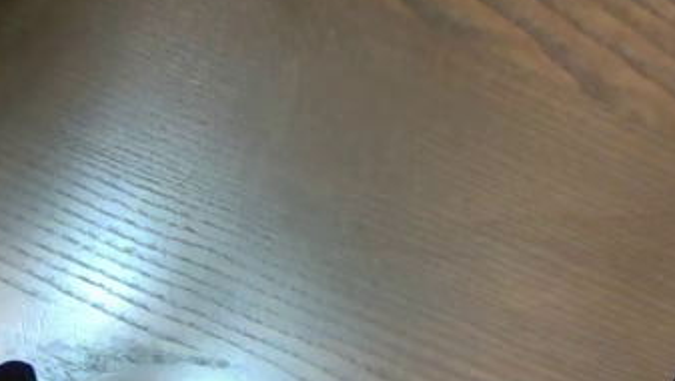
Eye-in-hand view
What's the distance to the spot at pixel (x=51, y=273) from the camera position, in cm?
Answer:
The spot at pixel (x=51, y=273) lies at roughly 29 centimetres from the camera.
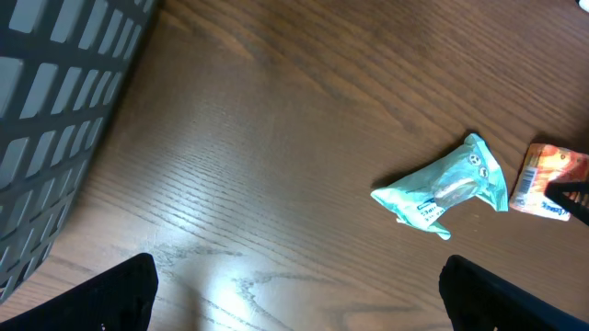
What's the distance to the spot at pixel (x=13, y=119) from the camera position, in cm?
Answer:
The spot at pixel (x=13, y=119) lies at roughly 14 centimetres from the camera.
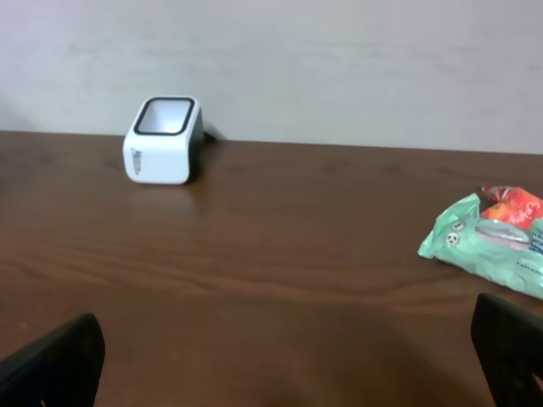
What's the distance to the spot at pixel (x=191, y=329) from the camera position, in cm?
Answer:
The spot at pixel (x=191, y=329) lies at roughly 29 centimetres from the camera.
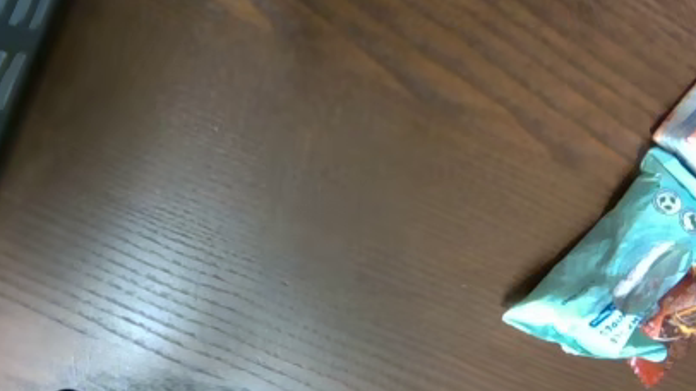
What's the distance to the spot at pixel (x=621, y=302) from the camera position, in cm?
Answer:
The spot at pixel (x=621, y=302) lies at roughly 28 centimetres from the camera.
